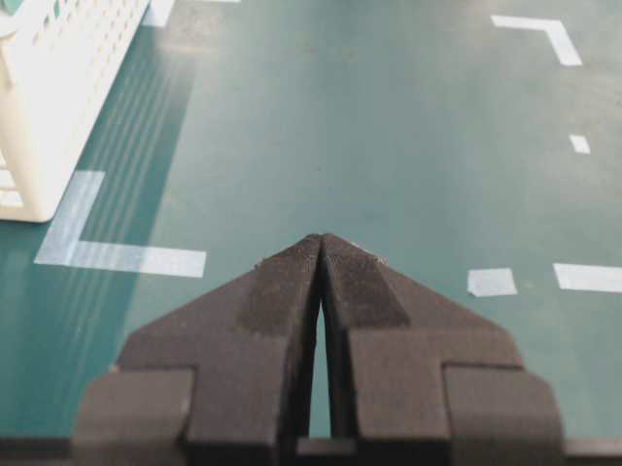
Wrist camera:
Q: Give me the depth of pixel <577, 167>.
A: 40.5 centimeters
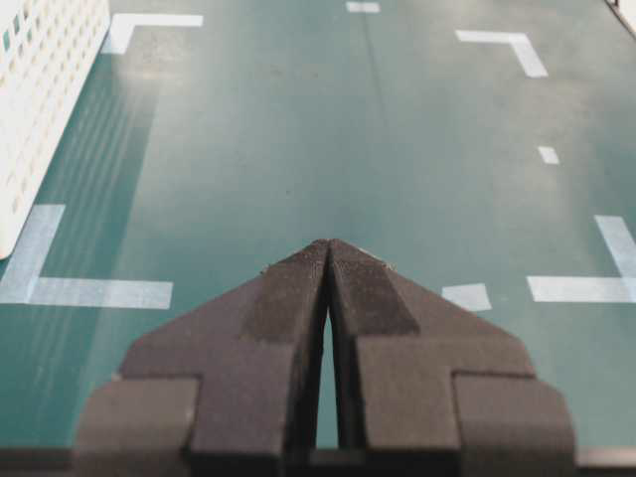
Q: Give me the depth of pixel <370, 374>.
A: 7.6 centimeters
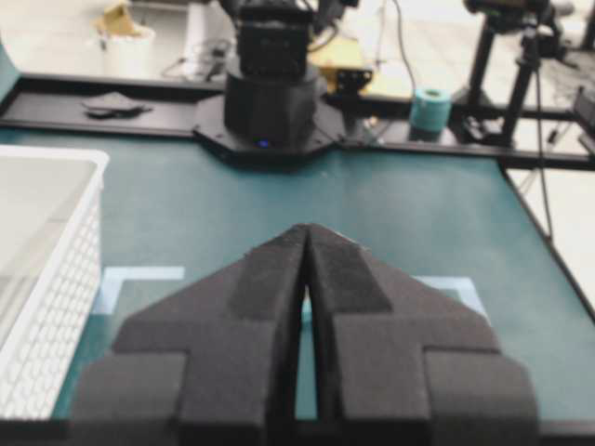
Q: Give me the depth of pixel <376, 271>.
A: 10.8 centimeters
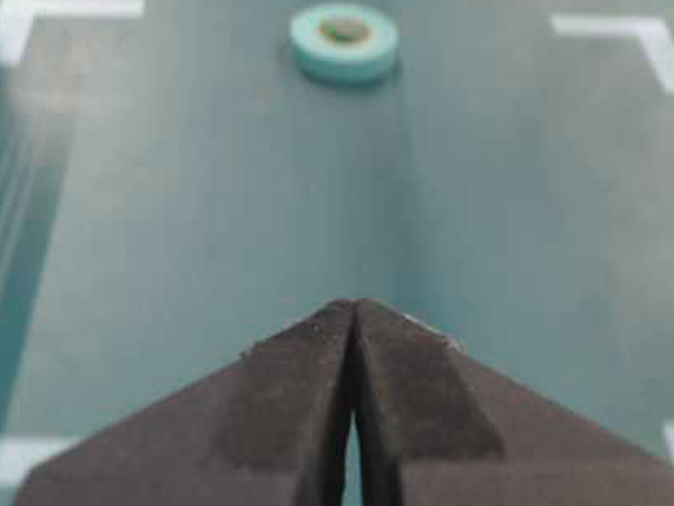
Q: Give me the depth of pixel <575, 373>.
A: 37.9 centimeters
